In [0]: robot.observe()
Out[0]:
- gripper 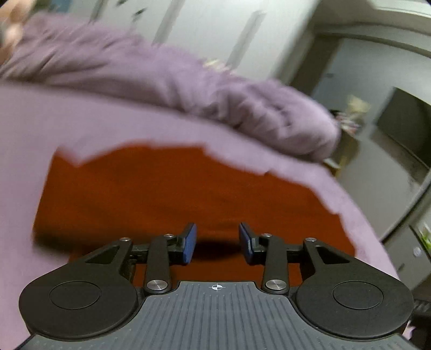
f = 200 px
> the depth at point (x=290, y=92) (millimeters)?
Roughly 644 mm.
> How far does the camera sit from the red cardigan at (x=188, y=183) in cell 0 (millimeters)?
I'd say 303 mm.
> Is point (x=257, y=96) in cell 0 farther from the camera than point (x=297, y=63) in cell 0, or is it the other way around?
That's point (x=297, y=63) in cell 0.
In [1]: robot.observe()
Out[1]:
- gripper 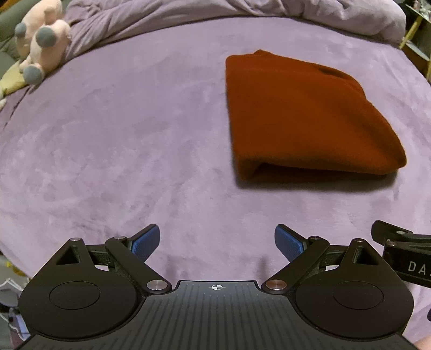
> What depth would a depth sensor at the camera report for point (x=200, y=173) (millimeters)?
About 267 mm.
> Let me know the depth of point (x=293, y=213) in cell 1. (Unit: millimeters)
Its depth is about 229 mm.
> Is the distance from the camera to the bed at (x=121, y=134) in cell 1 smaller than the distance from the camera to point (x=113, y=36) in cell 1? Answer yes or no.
Yes.
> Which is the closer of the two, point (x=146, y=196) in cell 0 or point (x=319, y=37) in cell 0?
Point (x=146, y=196) in cell 0.
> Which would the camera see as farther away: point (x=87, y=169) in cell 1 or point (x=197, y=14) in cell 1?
Point (x=197, y=14) in cell 1 is further away.
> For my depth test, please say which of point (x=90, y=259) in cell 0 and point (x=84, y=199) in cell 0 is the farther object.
Point (x=84, y=199) in cell 0, by depth.
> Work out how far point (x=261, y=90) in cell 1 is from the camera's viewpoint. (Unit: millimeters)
I'd estimate 260 mm.
